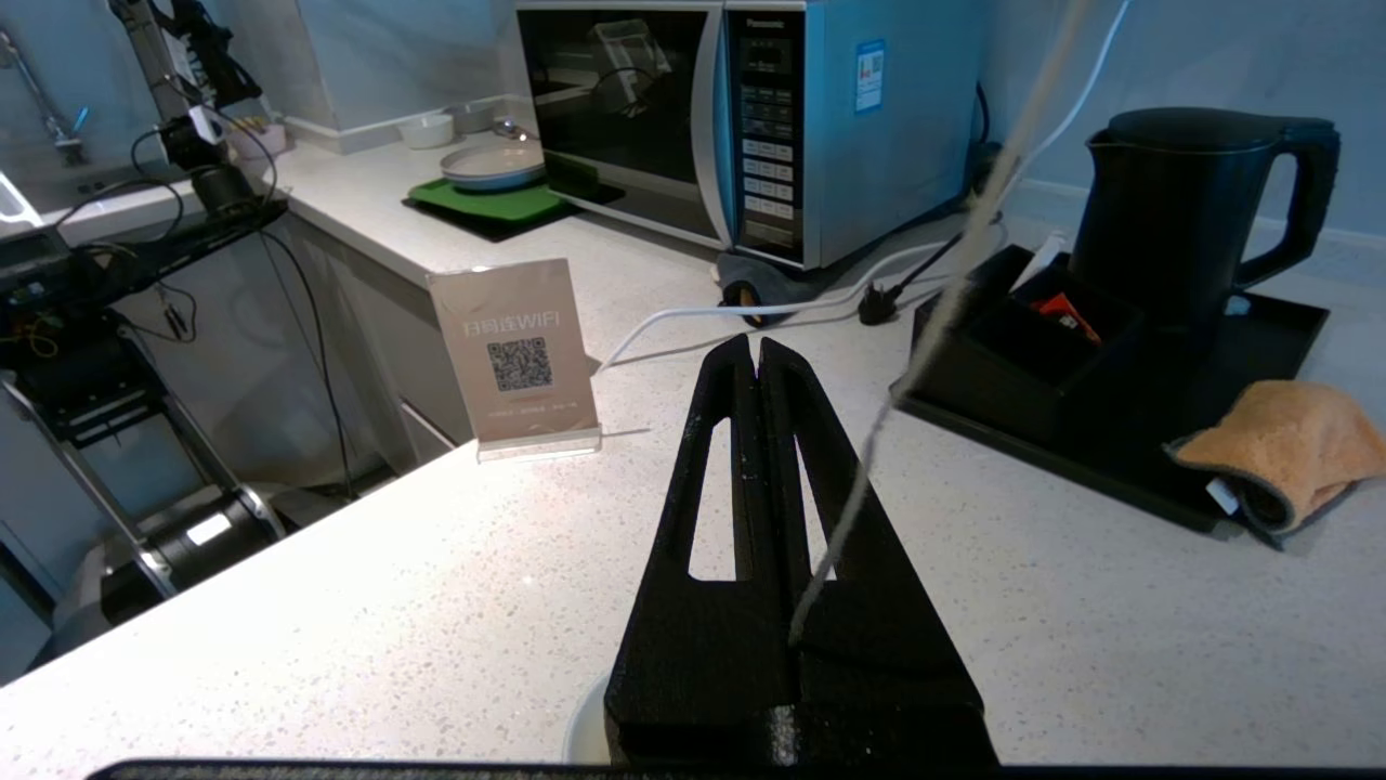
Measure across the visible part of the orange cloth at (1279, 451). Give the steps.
Real span ≈ 9.2 cm
Edges: (1240, 396), (1322, 511)
Span in pixels = √((1322 − 1240)² + (511 − 396)²) = 141 px
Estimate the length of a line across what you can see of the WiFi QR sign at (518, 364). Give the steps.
Real span ≈ 4.4 cm
Edges: (493, 368), (549, 361)
Span in pixels = √((549 − 493)² + (368 − 361)²) = 56 px
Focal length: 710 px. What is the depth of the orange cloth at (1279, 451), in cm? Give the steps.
Distance from the camera = focal length × real span ÷ span in pixels = 710 × 9.2 ÷ 141 = 46.3 cm
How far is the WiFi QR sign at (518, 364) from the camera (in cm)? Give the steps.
Distance from the camera = focal length × real span ÷ span in pixels = 710 × 4.4 ÷ 56 = 55.8 cm
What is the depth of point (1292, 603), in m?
0.406
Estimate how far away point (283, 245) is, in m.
1.415
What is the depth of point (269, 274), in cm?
147.0
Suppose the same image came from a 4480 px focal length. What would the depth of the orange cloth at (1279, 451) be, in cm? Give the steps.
Distance from the camera = focal length × real span ÷ span in pixels = 4480 × 9.2 ÷ 141 = 292.3 cm
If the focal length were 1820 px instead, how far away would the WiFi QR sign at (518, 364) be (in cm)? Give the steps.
Distance from the camera = focal length × real span ÷ span in pixels = 1820 × 4.4 ÷ 56 = 143.0 cm
